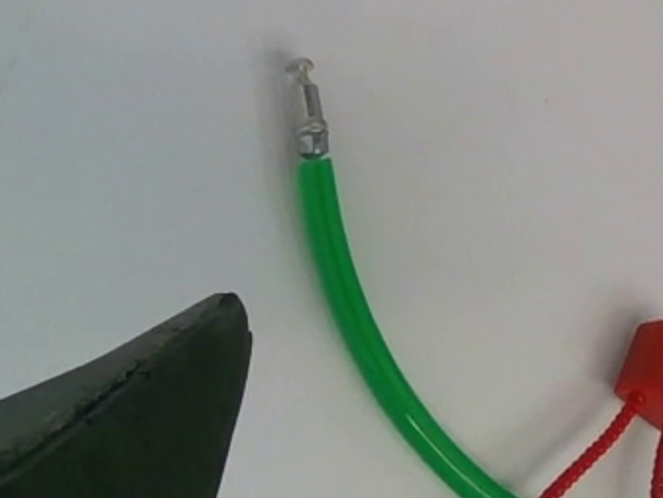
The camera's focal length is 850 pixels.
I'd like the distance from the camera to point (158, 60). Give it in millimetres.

279 mm.

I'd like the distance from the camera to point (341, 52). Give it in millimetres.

298 mm.

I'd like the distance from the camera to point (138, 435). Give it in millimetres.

112 mm.

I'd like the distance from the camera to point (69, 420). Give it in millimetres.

97 mm.

